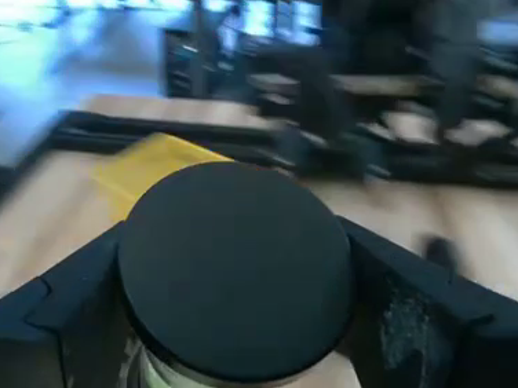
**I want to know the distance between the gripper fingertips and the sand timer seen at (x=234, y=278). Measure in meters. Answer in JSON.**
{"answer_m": 0.03}

